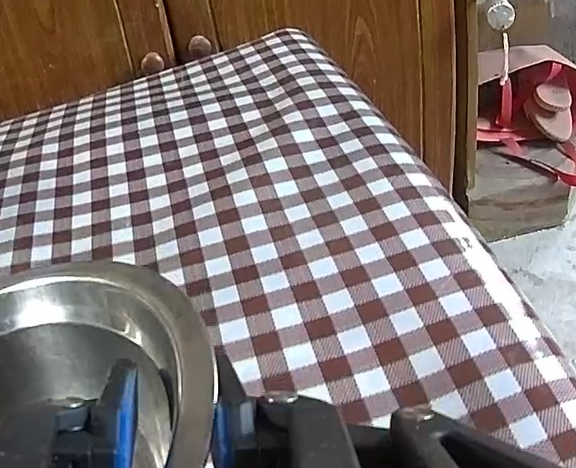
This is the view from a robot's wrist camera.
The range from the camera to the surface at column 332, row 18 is 739 millimeters.
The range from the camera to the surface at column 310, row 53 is 624 millimeters.
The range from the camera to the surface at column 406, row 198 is 420 millimeters.
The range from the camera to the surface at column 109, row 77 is 721 millimeters.
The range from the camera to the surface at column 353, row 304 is 354 millimeters.
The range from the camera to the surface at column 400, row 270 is 368 millimeters.
